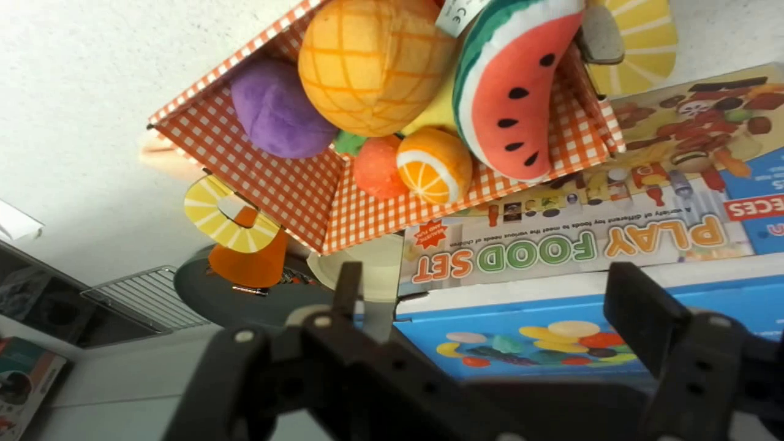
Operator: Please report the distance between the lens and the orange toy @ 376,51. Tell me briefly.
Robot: Maybe 0.224 m.
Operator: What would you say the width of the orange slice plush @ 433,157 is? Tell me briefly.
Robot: Something like 0.054 m.
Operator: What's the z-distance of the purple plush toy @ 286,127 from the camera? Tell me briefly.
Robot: 0.316 m or so.
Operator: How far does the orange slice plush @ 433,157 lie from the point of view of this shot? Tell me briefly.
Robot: Depth: 0.300 m.
